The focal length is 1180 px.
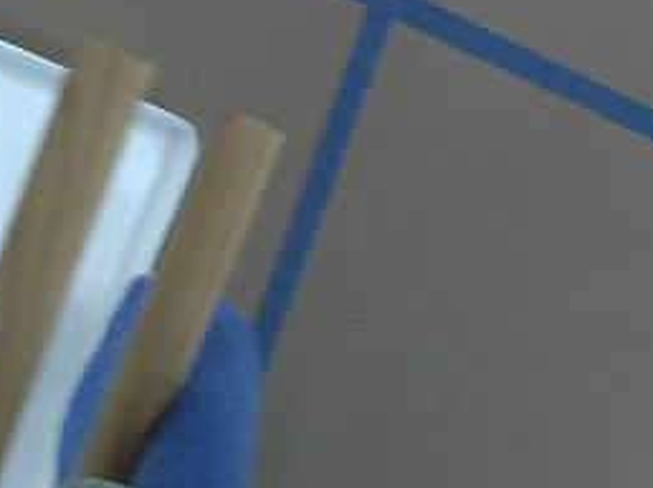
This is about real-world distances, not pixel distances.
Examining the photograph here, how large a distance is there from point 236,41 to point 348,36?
3.9cm

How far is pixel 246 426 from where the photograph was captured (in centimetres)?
20.5

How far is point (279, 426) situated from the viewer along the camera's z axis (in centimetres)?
39.4

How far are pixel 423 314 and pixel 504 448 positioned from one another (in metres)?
0.062

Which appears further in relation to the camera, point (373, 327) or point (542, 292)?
point (542, 292)

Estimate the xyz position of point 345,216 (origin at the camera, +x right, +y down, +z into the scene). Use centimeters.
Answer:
(0.6, -0.9, 39.0)

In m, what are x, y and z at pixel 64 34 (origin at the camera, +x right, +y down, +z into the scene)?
(-0.076, -0.061, 0.333)

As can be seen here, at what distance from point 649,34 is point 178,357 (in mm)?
289

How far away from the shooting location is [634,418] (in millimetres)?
463

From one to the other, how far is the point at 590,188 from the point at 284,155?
0.122 metres

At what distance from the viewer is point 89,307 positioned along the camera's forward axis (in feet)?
1.147

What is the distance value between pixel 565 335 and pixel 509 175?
0.065 m

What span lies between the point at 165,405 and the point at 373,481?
228 mm

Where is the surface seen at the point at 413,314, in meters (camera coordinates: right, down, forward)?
(0.029, 0.024, 0.410)

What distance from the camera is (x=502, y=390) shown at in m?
0.433

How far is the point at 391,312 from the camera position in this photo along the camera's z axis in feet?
1.331

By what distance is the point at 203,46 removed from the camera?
35.5cm

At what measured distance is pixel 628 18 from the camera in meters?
0.428

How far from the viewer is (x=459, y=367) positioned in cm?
42.3
